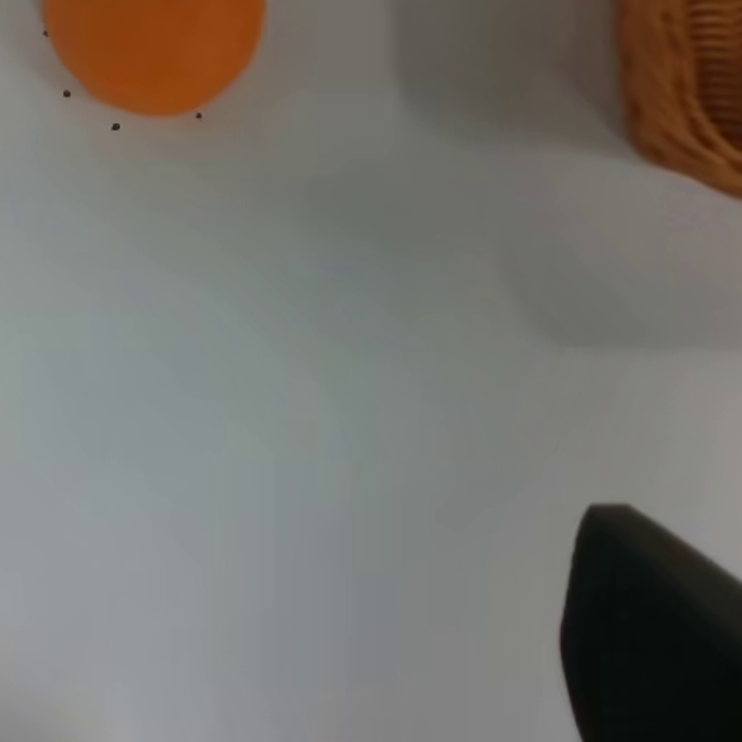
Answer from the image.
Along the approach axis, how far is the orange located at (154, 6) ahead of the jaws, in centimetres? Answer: 31.5 centimetres
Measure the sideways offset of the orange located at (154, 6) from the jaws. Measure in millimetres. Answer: Left 24 millimetres
